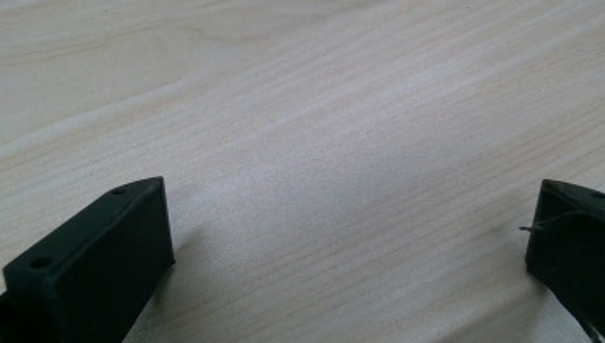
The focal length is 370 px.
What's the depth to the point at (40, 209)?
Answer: 11.1 cm
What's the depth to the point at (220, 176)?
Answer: 11.3 cm
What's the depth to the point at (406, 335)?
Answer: 9.2 cm
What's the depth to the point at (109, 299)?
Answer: 6.7 cm
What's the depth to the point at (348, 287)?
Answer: 9.7 cm
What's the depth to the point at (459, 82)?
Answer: 12.3 cm
